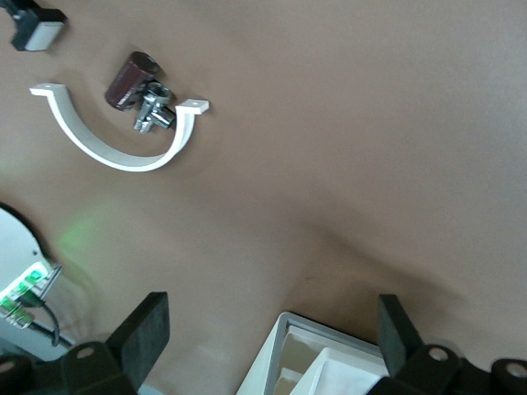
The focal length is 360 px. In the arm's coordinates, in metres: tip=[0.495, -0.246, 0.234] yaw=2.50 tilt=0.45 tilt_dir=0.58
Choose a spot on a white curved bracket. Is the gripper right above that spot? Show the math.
White curved bracket: at (92, 145)
Spot straight below the gripper: (321, 126)
Gap right in the image ≈ -0.272 m
Gap up in the image ≈ -0.031 m
Image right, in the arm's axes = (cos(yaw), sin(yaw)) = (cos(2.50), sin(2.50)) = (-0.801, 0.598)
Image up, in the arm's axes = (-sin(yaw), cos(yaw)) = (-0.598, -0.801)
Move = gap right × image right + gap up × image up = -0.272 × (-0.801, 0.598) + (-0.031) × (-0.598, -0.801) = (0.236, -0.138) m
Target = tip + move = (0.495, -0.246) + (0.236, -0.138) = (0.731, -0.384) m
Length of the move = √(0.236² + (-0.138)²) = 0.273 m
Lined up (within 0.02 m)? 0.273 ≥ 0.02, so no
